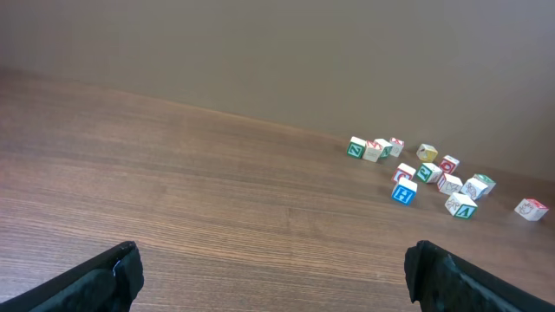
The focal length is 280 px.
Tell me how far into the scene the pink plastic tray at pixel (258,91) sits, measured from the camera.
Pink plastic tray not visible.
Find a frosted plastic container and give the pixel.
Frosted plastic container not visible.
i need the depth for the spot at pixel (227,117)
59.0 cm.
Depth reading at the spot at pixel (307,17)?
52.1 cm.
